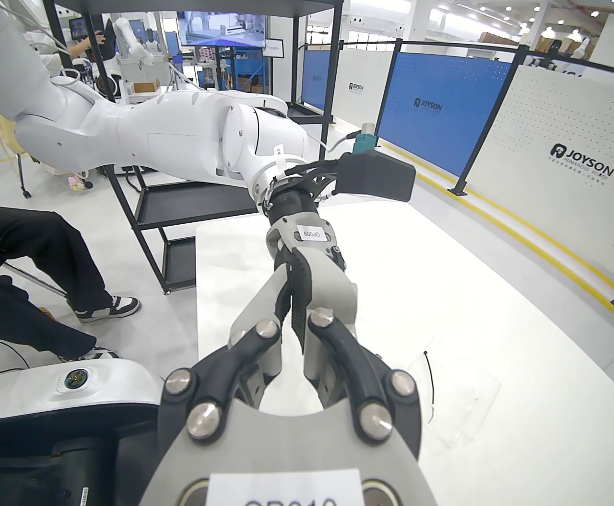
(1) Which lies at a shorter distance from the camera: the spot at pixel (84, 446) or the spot at pixel (77, 354)?
Solution: spot at pixel (84, 446)
(2) Camera-to-spot at pixel (58, 456) range in metres? Digits only.
Solution: 0.447
(3) Looking at this photo, what's the depth of the spot at pixel (81, 425) in metres? Digits only.
Solution: 0.476
(4) Distance from the spot at pixel (495, 264) to the spot at pixel (77, 354) in metres? Digits only.
Solution: 1.960
(5) quick check: the spot at pixel (528, 57) or the spot at pixel (232, 31) closer to cam?
Solution: spot at pixel (528, 57)
(6) Give the depth of the spot at pixel (495, 264) relative to the camera. Measure in metres. Digits only.
Solution: 1.334
